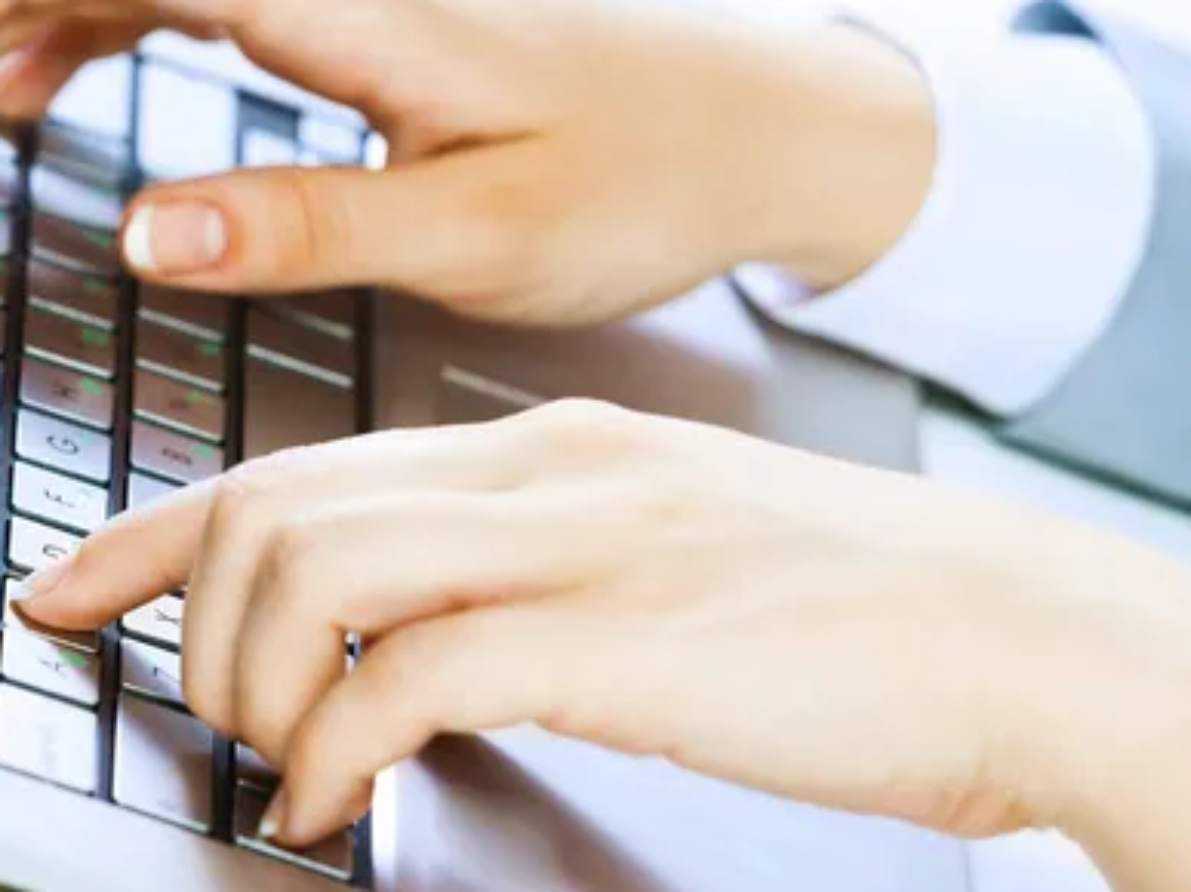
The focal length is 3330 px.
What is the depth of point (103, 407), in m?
0.562
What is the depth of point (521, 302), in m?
0.613
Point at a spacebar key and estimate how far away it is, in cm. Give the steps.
Pixel: (290, 410)
Opposite edges: (244, 407), (355, 413)
Apparent span = sqrt((355 - 244)**2 + (413 - 407)**2) = 111 px
Physical span ~ 1.9 cm
Distance from the camera = focal length * physical span / apparent span = 3330 * 1.9 / 111 = 57.0 cm
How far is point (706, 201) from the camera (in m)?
0.620
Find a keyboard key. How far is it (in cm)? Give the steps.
Pixel: (164, 764)
Opposite edges: (127, 696), (201, 832)
Apparent span = sqrt((201 - 127)**2 + (832 - 696)**2) = 155 px
Physical span ~ 2.3 cm
Distance from the camera = focal length * physical span / apparent span = 3330 * 2.3 / 155 = 49.4 cm
